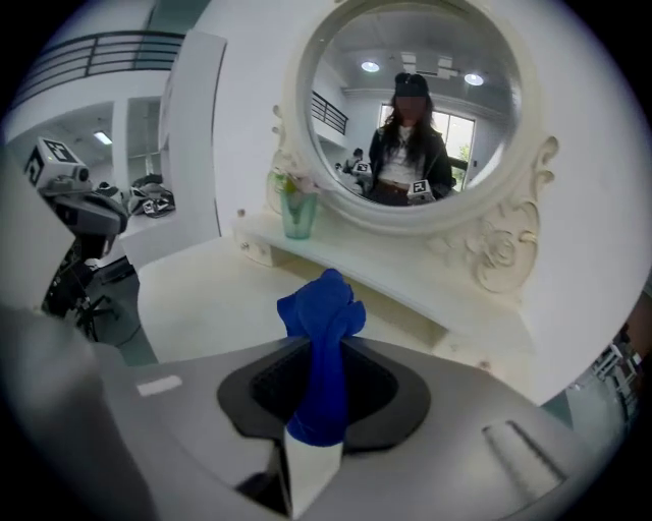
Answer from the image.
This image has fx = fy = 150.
greater camera distance (point (339, 342), point (431, 189)): Point (431, 189)
depth at point (250, 308): 27 cm
point (343, 334) camera range: 10 cm
farther of point (284, 120) and point (366, 271): Point (284, 120)
line length point (263, 367) to point (343, 334): 6 cm
point (263, 367) distance to camera: 6 cm
Distance (point (431, 189), point (366, 271)): 20 cm
